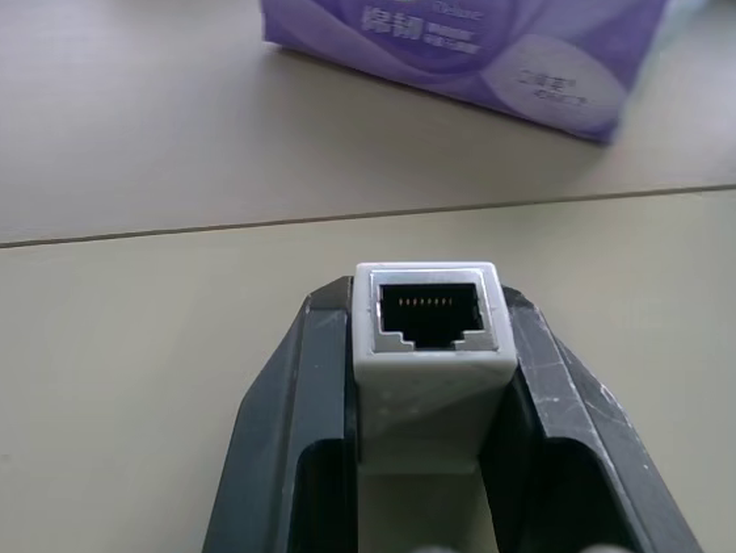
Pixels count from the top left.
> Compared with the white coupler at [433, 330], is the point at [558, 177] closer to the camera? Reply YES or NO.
NO
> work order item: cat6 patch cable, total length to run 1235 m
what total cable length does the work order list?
the work order lists 1235 m of cable.
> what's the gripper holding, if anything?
a white network connector
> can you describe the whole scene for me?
a dark gripper reaches in from the bottom with a white block-shaped network connector between its jaws, its metal-framed socket facing the camera. below is a pale, smooth surface with a thin seam running across it. a purple and white package with printed text lies near the top, a bit blurry.
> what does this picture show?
it shows a dark two-jaw gripper with a white ethernet-style connector over a light surface, with a purple package in the background.
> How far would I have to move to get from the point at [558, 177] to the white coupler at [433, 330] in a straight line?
around 0.091 m
